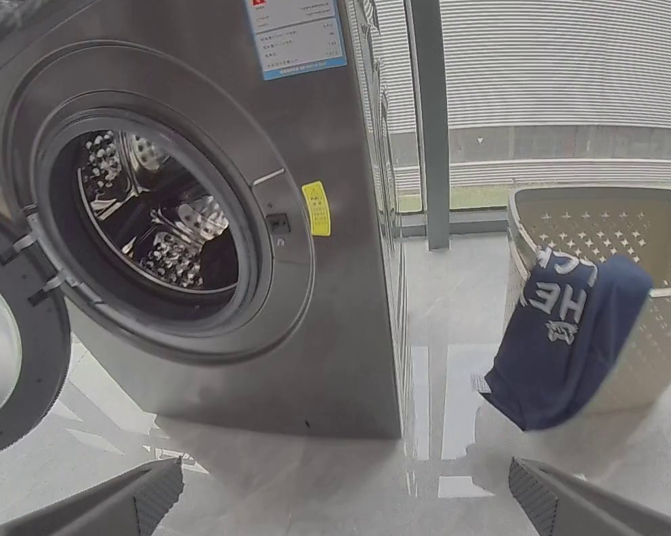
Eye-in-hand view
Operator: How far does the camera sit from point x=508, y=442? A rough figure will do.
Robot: The camera is 22 inches from point x=508, y=442.
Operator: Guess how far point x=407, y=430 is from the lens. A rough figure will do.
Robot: Approximately 24 inches.
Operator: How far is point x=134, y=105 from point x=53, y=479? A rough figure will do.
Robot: The distance is about 34 inches.
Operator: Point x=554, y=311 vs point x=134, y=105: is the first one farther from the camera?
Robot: Yes.
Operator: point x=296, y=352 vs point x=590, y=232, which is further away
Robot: Point x=590, y=232 is the more distant one.
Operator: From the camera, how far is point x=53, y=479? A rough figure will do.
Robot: Roughly 24 inches.
